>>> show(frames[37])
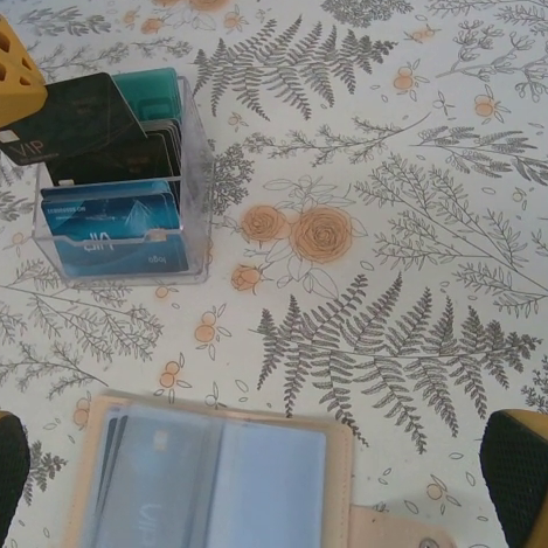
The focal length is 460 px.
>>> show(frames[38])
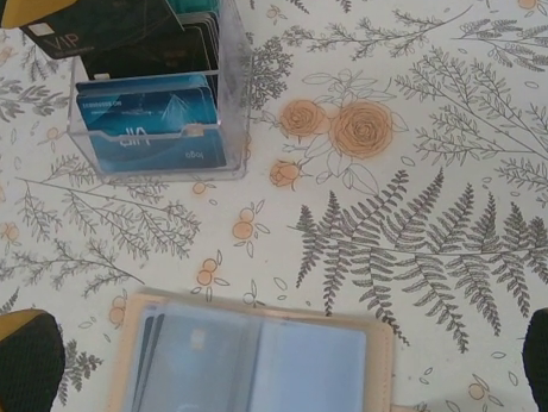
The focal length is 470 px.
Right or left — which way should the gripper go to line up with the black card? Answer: left
